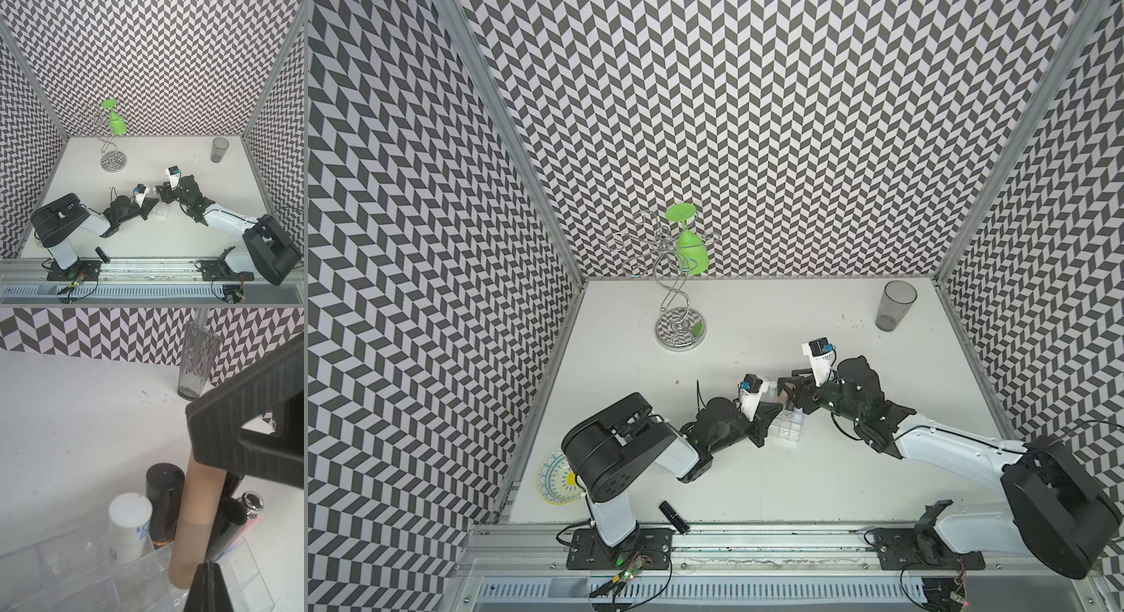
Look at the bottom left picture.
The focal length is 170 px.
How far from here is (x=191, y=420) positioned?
0.060 m

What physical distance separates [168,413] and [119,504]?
0.313 m

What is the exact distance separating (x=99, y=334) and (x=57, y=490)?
40.8cm

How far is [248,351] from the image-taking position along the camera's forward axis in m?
0.498

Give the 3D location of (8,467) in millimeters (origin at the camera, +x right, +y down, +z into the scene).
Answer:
(-138, 9, 224)

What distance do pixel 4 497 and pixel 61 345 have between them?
1.225ft

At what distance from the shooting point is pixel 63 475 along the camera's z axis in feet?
0.733

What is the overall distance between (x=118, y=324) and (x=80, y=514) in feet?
1.522

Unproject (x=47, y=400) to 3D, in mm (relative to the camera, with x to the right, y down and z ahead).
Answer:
(-150, -82, 324)

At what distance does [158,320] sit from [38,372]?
34.3 cm

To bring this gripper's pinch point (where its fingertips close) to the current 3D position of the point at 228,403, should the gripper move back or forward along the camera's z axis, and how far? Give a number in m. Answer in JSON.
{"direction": "back", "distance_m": 0.035}

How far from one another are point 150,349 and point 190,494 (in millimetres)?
577

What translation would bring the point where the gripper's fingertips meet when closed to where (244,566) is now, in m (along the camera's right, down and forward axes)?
(0.072, 0.054, 0.074)

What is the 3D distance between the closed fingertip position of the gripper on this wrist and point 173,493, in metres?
0.042

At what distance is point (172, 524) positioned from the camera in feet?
0.353

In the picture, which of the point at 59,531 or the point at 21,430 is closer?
the point at 59,531

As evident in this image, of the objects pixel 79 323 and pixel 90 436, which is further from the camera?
pixel 79 323

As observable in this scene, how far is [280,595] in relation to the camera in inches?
5.58

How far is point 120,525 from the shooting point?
0.086 metres

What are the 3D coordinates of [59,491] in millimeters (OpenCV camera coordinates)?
(-90, 31, 209)

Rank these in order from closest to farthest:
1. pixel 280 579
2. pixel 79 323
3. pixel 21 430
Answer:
pixel 280 579 → pixel 21 430 → pixel 79 323

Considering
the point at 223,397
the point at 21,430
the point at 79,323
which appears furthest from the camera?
the point at 79,323

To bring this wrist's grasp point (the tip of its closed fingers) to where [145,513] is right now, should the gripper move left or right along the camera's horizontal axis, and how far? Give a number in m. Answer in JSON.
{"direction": "left", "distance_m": 0.030}

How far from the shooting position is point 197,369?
0.393 meters

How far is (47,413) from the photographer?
0.302m

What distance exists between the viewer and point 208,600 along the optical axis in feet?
0.192

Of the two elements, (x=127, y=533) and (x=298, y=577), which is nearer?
(x=127, y=533)
